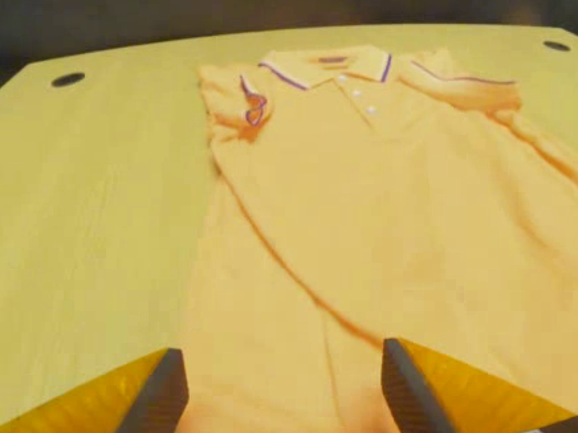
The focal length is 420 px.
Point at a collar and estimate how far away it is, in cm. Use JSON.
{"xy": [308, 68], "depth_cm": 57.7}
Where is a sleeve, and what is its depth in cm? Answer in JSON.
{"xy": [431, 70], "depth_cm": 51.5}
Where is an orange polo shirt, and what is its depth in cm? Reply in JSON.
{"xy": [414, 223], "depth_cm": 30.0}
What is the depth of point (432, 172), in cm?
34.9
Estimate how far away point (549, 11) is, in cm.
78.3
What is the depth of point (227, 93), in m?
0.526
